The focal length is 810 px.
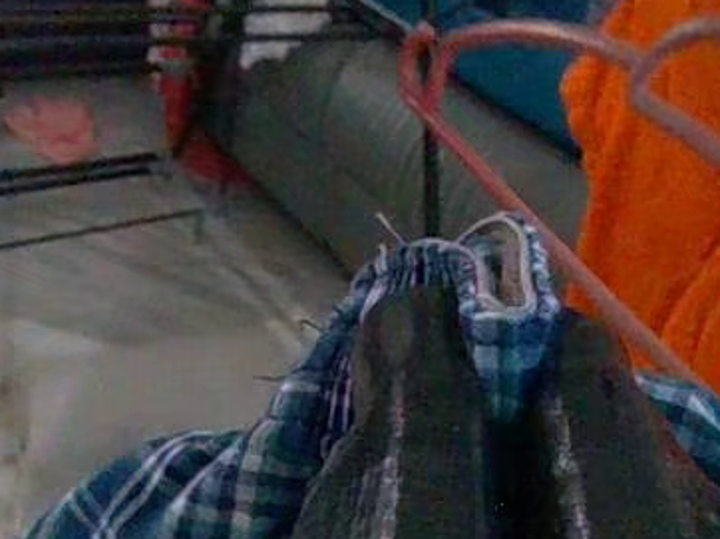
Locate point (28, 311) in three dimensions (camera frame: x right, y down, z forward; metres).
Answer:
(-0.438, 0.056, 1.119)

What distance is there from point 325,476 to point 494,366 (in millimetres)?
20

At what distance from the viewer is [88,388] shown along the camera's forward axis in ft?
3.386

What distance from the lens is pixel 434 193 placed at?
0.930 m

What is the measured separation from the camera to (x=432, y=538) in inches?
2.31

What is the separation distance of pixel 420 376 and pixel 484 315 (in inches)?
0.43

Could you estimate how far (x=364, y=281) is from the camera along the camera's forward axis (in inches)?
4.29

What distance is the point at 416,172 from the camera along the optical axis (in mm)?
1020

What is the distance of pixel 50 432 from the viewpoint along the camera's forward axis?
973 millimetres

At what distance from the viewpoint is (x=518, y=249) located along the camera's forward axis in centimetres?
9.3

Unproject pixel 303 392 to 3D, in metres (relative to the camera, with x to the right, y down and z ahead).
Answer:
(-0.007, 0.017, 0.111)

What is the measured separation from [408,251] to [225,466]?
1.57 inches

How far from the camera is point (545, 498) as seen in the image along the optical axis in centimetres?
6.4

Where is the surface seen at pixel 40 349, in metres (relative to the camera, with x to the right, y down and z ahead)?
(-0.404, 0.102, 1.068)

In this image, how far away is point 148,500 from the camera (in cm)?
12.1
